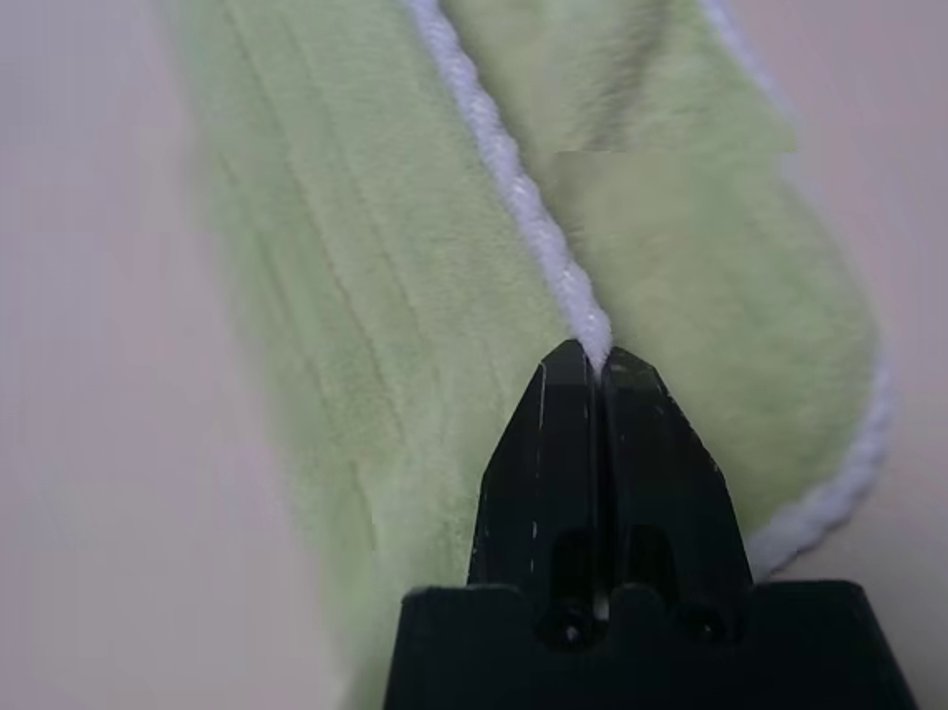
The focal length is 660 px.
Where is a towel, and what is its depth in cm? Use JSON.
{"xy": [495, 138], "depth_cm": 15.2}
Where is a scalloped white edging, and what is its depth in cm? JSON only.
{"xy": [802, 523], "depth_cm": 12.7}
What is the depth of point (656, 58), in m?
0.179
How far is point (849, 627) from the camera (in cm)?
6.4
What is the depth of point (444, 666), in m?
0.061
